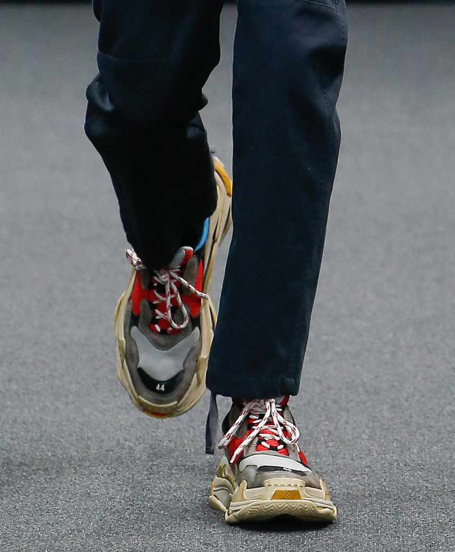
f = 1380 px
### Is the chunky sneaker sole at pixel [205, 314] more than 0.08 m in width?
yep

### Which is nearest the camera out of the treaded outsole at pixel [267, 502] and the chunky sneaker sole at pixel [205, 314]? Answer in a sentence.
Between the treaded outsole at pixel [267, 502] and the chunky sneaker sole at pixel [205, 314], the one that comes first in depth is the treaded outsole.

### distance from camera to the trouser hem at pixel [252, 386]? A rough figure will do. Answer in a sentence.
The camera is separated from the trouser hem at pixel [252, 386] by 1.5 m.

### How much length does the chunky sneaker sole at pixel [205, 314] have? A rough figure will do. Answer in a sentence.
The span of the chunky sneaker sole at pixel [205, 314] along its longest direction is 0.3 m.

